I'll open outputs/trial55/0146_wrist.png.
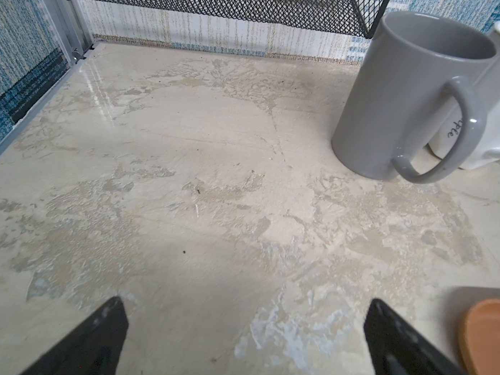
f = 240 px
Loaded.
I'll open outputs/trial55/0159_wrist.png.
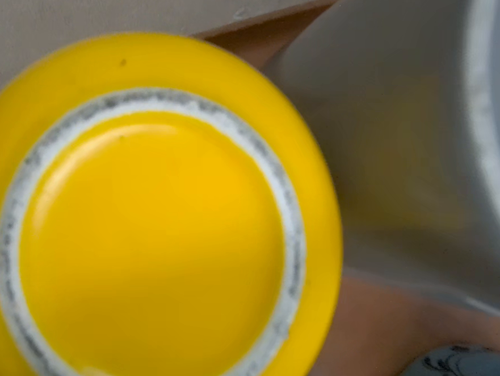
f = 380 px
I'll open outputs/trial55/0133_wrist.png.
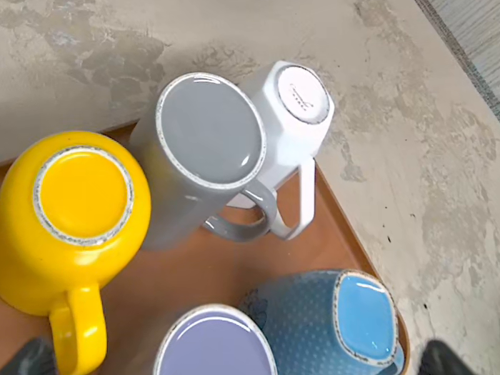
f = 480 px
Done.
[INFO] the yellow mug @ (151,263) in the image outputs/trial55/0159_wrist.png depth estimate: 2.4 in.
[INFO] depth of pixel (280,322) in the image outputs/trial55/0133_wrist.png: 13.1 in.
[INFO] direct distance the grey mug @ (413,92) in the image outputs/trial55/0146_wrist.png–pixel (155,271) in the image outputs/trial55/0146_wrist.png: 8.5 in.
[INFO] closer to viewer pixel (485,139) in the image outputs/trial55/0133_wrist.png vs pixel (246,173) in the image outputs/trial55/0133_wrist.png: Pixel (246,173) in the image outputs/trial55/0133_wrist.png.
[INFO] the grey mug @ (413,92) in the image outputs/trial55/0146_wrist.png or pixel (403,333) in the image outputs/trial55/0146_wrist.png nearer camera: Pixel (403,333) in the image outputs/trial55/0146_wrist.png.
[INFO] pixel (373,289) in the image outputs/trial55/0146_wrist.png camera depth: 7.0 in.
